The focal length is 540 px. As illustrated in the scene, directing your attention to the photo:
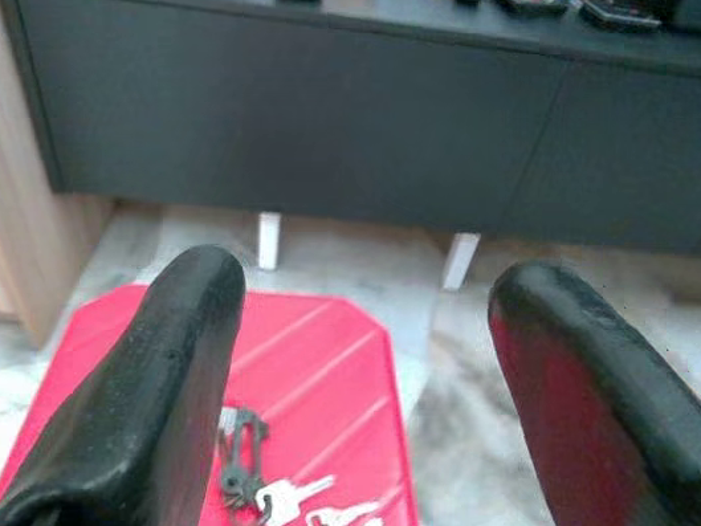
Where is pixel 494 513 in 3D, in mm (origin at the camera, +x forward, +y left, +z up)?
(824, -219, -382)

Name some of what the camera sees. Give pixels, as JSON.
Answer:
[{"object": "dark ring", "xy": [261, 492]}]

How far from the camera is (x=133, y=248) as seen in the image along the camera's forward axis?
113.9 centimetres

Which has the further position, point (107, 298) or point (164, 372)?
point (107, 298)

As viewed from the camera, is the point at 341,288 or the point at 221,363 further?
the point at 341,288

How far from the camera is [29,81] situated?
75.7 centimetres

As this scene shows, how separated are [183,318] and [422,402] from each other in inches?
36.40

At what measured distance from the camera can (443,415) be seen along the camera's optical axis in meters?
0.944

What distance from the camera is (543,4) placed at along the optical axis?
860 millimetres

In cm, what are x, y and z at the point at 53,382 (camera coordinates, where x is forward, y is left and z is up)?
(37.8, 21.4, -8.6)

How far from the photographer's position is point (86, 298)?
100.6cm

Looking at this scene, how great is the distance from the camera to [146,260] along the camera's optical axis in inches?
44.04

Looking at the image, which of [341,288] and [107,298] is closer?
[107,298]

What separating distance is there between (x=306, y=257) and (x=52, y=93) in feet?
1.950

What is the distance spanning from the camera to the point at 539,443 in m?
0.089

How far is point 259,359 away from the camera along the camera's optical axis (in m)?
0.416

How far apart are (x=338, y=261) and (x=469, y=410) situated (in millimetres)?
430

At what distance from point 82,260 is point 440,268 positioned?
29.73 inches
